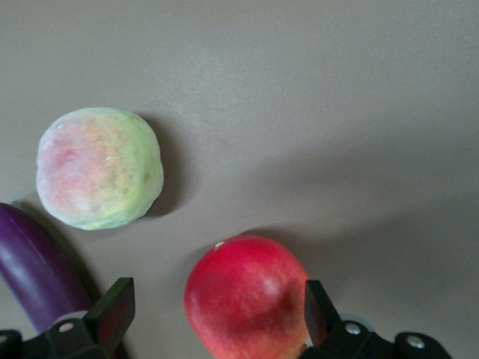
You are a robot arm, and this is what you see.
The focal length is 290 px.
If the arm picks up the eggplant at (34, 273) and sets it down on the red pomegranate at (246, 298), is its sideways motion in the image rightward?
yes
Suppose the red pomegranate at (246, 298) is rotated so it points at the peach-like fruit at (99, 168). Does it then point right or left in the camera's view?
left
From the camera's view, does the eggplant at (34, 273) add to the count of things on the gripper's right side?
no
In a left-to-right mirrored copy of this picture, which half holds the peach-like fruit at (99, 168): right or left?
right
In pixel coordinates where y counts downward from the top row, which of the peach-like fruit at (99, 168) or the red pomegranate at (246, 298) has the smaller y value?
the peach-like fruit
